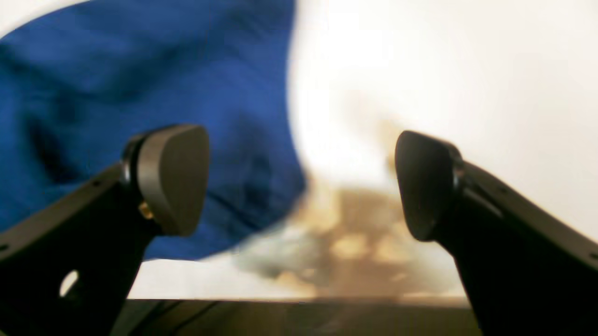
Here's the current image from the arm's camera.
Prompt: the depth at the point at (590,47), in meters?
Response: approx. 0.160m

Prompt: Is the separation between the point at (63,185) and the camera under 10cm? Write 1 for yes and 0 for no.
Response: 0

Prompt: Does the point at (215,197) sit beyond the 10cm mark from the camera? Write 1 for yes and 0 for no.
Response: 1

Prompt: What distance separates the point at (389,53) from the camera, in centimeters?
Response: approx. 17.5cm

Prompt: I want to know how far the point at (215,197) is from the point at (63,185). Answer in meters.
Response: approx. 0.140m

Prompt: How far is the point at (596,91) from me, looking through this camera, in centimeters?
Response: approx. 16.1cm

